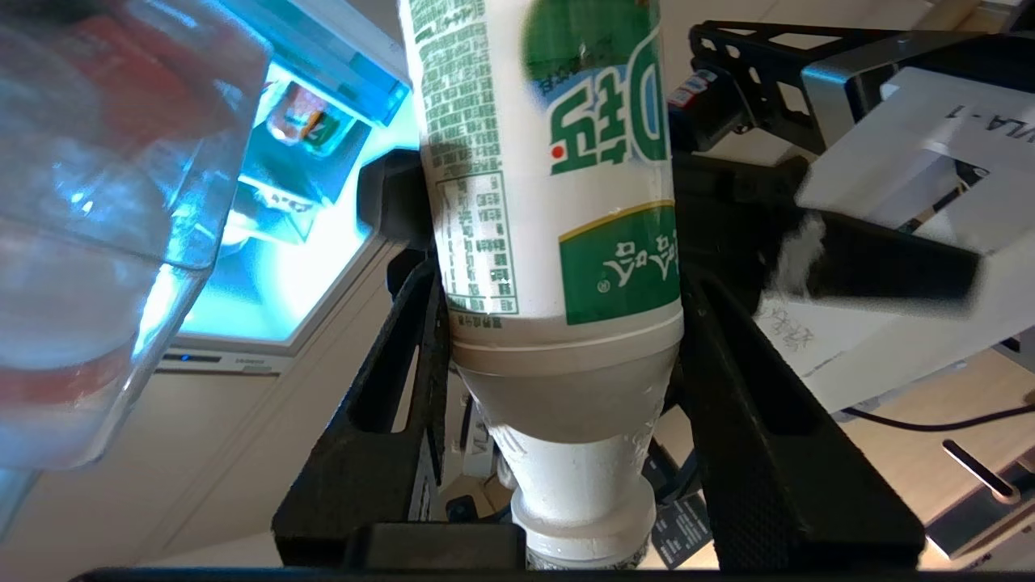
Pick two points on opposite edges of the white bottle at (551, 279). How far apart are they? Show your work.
True span ≈ 4.3 cm
Opposite edges: (445, 290), (679, 267)
Span in pixels = √((679 - 445)² + (290 - 267)²) = 235 px
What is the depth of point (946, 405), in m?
1.159
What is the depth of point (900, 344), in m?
0.334
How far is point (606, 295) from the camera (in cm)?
8.6
